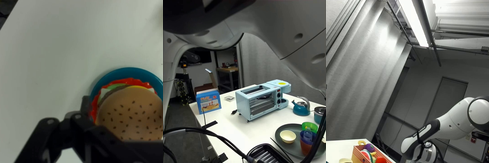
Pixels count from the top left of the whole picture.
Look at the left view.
Question: Can you tell how far the blue dish at pixel 129,72 is from the camera (m)? Tell me briefly.
Answer: I'd estimate 0.192m.

Question: What depth does the camera see the surface at 82,25 at (m)? Tell me briefly.
Answer: About 0.207m.

Question: Camera-wise, the surface at 102,45 or the surface at 6,151, which is closer? Tell me briefly.
Answer: The surface at 102,45, by the look of it.

Question: how far the surface at 6,151 from the blue dish at pixel 129,72
(in m) Tell me briefly.
Answer: Around 0.206m.

Question: Checking: how far is the surface at 116,92 from my camera right now (m)? Tell me briefly.
Answer: Close to 0.158m.

Question: Need depth of the surface at 4,130 from the camera. (in m) Tell me briefly.
Answer: 0.245m or so.

Question: distance from camera to the surface at 145,121 (m)? Tell me briefly.
Answer: About 0.142m from the camera.

